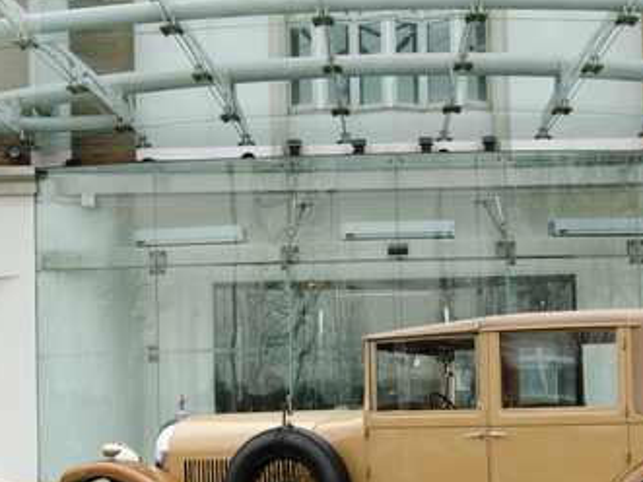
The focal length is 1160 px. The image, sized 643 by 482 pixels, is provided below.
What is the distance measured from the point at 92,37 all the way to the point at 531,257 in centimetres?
683

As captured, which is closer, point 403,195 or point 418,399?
point 418,399

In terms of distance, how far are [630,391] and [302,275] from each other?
34.9ft

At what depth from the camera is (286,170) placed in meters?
17.3

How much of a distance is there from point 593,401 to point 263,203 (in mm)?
10958

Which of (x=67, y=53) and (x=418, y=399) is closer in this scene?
(x=418, y=399)

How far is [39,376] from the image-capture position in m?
17.3

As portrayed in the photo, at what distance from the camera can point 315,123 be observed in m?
16.9

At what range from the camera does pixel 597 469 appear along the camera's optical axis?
21.5 ft

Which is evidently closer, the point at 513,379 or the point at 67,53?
the point at 513,379

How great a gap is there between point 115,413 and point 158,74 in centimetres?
496

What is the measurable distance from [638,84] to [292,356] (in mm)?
6204

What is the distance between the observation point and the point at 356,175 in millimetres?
17207

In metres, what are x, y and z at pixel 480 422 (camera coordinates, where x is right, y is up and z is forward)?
(0.95, -1.09, 6.88)

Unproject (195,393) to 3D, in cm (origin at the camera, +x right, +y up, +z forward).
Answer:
(-183, -222, 1697)

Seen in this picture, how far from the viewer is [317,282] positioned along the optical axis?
16961 mm

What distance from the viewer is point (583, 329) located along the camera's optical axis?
22.2 ft

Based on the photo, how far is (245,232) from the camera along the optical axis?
17.2 metres

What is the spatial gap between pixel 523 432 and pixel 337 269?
10.3 metres

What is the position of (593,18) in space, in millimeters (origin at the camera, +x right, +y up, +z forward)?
(3548, 2900, 15138)

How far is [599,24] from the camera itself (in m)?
15.1
